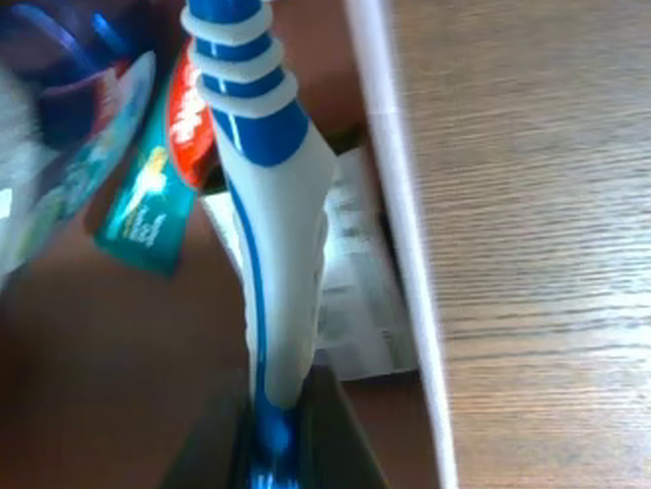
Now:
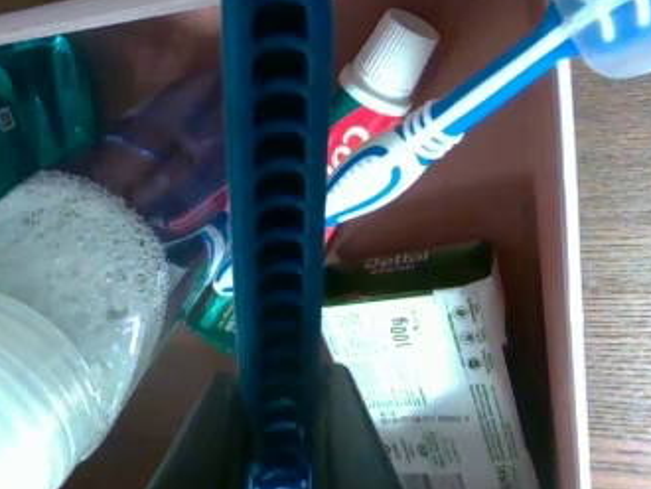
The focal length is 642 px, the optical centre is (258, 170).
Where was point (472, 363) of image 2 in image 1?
[350, 232]
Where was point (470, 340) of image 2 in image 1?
[347, 209]
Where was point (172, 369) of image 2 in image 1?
[87, 287]
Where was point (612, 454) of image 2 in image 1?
[491, 319]
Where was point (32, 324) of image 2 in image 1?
out of view
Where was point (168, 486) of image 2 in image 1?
on the gripper
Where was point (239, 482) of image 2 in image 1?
on the gripper
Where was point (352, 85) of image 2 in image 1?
out of view
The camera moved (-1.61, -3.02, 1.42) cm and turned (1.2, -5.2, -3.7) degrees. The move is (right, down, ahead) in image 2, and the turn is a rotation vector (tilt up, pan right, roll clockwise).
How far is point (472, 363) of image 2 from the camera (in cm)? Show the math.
In image 1: (350, 232)
Lens distortion: small
Without the rotation = (350, 232) rotated by (-1.2, 5.2, 3.7) degrees = (406, 255)
Disparity in y = 255 - 363 = -108 px
Pixels from centre = 255 - 170 = 85 px
Depth = (focal length * move down - pixels from centre * move ahead) / disparity = (642 * (-3.02) - 85 * 1.42) / (-108) = (-1938.84 - 120.7) / (-108) = -2059.54 / (-108) = 19.1 cm
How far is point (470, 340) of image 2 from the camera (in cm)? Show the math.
In image 1: (347, 209)
Lens distortion: small
Without the rotation = (347, 209) rotated by (-1.2, 5.2, 3.7) degrees = (404, 231)
Disparity in y = 231 - 340 = -109 px
Pixels from centre = 231 - 170 = 61 px
Depth = (focal length * move down - pixels from centre * move ahead) / disparity = (642 * (-3.02) - 61 * 1.42) / (-109) = (-1938.84 - 86.62) / (-109) = -2025.46 / (-109) = 18.6 cm
